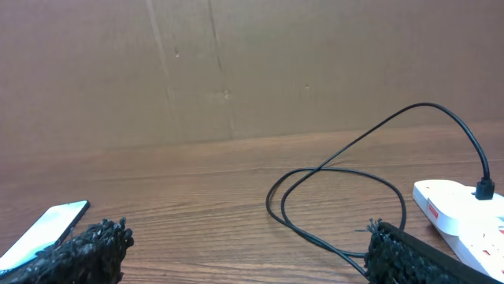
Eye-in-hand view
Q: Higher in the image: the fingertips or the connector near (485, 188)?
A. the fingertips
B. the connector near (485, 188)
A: B.
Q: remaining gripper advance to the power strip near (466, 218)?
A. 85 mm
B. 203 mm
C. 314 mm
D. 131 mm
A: D.
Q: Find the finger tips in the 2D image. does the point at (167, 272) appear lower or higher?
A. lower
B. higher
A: A.
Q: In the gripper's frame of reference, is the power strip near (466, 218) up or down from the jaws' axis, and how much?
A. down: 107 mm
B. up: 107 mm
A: A.
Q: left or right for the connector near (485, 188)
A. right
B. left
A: A.
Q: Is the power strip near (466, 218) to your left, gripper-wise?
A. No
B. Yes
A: A.
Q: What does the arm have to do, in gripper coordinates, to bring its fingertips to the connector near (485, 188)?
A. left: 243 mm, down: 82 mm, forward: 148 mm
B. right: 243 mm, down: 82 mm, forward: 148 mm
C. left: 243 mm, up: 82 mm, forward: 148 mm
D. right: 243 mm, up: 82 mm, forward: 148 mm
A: B.
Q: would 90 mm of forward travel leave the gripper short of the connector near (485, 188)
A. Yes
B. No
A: A.
